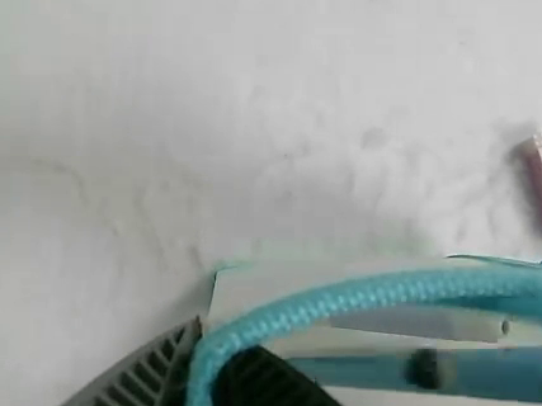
Query: Camera distance of the surface at 277,86? Report lengths in cm. Leave out the unit.
Result: 30.5
Query: What distance separates the surface at 197,296 from the camera? Report lengths in cm. Leave out the unit.
Result: 28.7
Query: how far away is the surface at 171,237 from the camera in this shot
Report lengths in cm. Leave out the unit.
Result: 29.0
Query: Camera-to-surface at 329,122 range? Report lengths in cm. Leave out the unit.
Result: 30.4
Query: distance from camera to the surface at 535,23? Report lengths in cm. Leave out the unit.
Result: 32.1
Query: Estimate how far from the lens the surface at 206,39 is. Report lengths in cm. Leave out the unit.
Result: 30.6
